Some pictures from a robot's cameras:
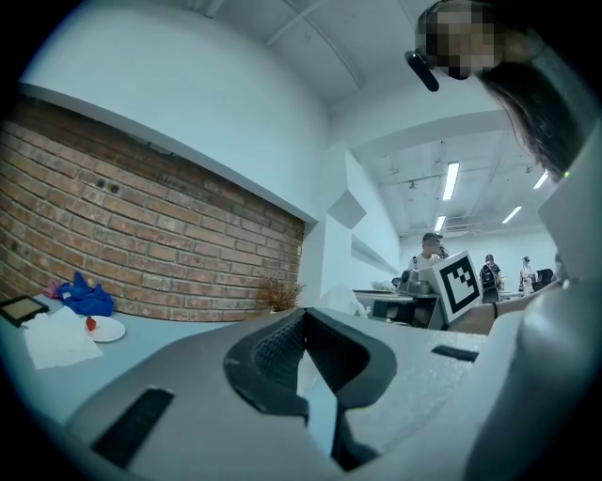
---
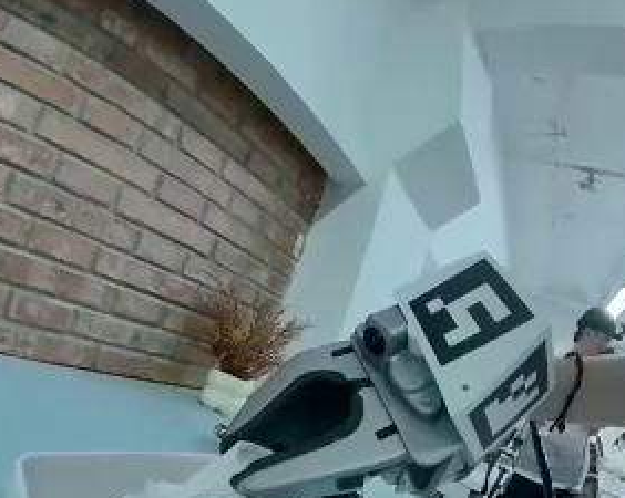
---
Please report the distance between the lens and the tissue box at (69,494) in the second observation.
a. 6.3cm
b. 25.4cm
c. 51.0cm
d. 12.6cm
d
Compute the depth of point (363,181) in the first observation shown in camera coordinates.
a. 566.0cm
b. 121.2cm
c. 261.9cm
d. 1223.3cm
b
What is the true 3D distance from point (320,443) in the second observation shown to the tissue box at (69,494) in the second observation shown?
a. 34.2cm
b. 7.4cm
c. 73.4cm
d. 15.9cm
d
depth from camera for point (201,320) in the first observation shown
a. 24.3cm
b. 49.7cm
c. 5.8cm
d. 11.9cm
b
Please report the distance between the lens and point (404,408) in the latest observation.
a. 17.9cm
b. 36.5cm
a
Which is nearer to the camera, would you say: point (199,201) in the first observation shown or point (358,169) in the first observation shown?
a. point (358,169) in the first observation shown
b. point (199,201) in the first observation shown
b
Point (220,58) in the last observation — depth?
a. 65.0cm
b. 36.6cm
a
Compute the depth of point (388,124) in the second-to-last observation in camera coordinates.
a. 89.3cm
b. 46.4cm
a
